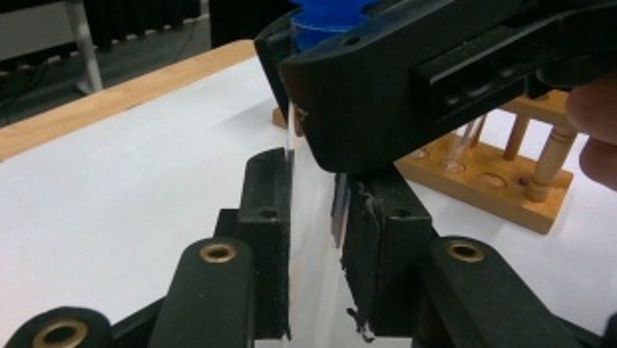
Depth comparison of the point at (138, 225) and the point at (72, 106): the farther is the point at (72, 106).
Depth comparison of the point at (6, 207) and the point at (130, 311): the farther is the point at (6, 207).
The point at (92, 179) is at a depth of 32.5 centimetres.
The offset in depth of the point at (94, 28) relative to the point at (6, 18) is 66.1 centimetres.
Straight-line distance, the point at (6, 207) to the point at (72, 106): 19.8 centimetres.
A straight line from the point at (94, 28) to the point at (130, 311) would be 222.2 centimetres long.
